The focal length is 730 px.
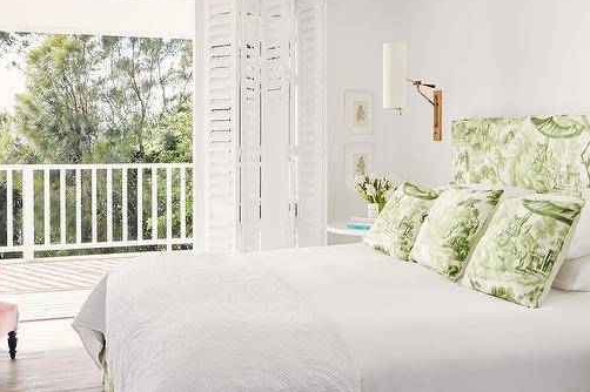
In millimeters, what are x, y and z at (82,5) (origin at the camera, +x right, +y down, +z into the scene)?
(-1951, -1754, 6793)

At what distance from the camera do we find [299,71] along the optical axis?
537 cm

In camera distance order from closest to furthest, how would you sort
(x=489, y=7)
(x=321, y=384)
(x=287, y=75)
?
(x=321, y=384)
(x=489, y=7)
(x=287, y=75)

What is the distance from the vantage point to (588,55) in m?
3.54

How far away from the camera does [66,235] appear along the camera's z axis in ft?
25.5

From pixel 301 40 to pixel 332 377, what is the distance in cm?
381

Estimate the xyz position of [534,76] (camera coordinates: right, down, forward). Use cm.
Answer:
(130, -65, 396)

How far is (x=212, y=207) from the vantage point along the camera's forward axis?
17.4 ft

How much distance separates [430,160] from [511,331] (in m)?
2.90

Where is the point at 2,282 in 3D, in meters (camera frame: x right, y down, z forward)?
(-2.52, 0.75, 6.29)

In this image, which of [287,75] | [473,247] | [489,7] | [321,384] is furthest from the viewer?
[287,75]

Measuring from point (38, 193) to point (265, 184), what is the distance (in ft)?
11.8

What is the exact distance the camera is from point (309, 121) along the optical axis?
532 centimetres

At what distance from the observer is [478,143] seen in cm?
432

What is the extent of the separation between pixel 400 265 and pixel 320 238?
1.90 metres

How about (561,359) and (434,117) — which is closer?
(561,359)

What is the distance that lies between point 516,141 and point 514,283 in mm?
1452

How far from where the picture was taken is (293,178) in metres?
5.33

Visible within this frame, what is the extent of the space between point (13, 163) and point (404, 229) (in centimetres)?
624

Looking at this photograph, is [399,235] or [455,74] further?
[455,74]

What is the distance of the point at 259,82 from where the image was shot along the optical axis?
5326mm

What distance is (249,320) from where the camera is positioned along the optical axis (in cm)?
226
